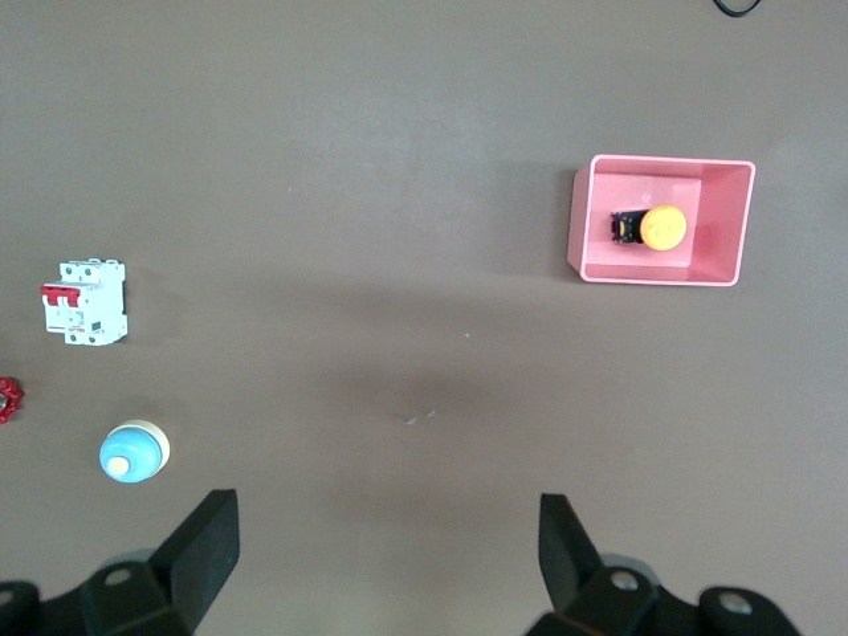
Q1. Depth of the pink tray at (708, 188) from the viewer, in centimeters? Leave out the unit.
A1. 49.9

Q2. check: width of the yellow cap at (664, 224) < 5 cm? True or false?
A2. True.

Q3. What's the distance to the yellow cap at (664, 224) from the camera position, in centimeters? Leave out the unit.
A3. 43.5

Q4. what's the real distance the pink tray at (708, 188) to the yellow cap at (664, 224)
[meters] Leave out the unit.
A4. 0.109

